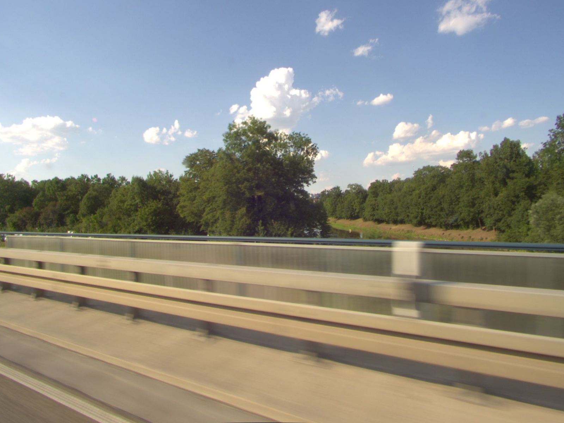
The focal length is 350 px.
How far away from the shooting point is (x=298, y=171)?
182ft

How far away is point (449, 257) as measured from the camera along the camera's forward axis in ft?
11.8

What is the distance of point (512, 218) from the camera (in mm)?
82677

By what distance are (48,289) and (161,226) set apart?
217 feet

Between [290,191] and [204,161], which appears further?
[204,161]

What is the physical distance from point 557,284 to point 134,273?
15.3 ft

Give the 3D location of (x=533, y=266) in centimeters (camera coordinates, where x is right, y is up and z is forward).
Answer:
(229, -49, 330)

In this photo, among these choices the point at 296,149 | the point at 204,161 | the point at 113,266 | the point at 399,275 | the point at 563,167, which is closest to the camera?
the point at 399,275

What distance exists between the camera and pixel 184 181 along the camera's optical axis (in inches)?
2369

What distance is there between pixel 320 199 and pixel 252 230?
24116mm

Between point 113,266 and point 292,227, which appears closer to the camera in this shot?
point 113,266

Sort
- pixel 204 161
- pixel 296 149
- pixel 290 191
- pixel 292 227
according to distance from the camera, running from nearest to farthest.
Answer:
pixel 292 227
pixel 290 191
pixel 204 161
pixel 296 149

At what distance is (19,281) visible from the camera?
5.69 m

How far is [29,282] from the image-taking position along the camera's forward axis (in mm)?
5474

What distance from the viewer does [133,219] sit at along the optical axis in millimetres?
71866

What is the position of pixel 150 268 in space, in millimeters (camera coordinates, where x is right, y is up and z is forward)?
(-1697, -709, 4353)

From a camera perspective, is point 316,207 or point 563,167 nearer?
point 316,207

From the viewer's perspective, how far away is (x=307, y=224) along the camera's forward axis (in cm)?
5552

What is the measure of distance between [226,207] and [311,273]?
45135mm

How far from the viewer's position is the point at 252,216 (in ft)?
159

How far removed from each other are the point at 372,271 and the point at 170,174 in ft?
253

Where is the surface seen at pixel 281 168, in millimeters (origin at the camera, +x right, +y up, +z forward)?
(-91, 6135, 51714)

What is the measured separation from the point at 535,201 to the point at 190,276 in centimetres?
9285
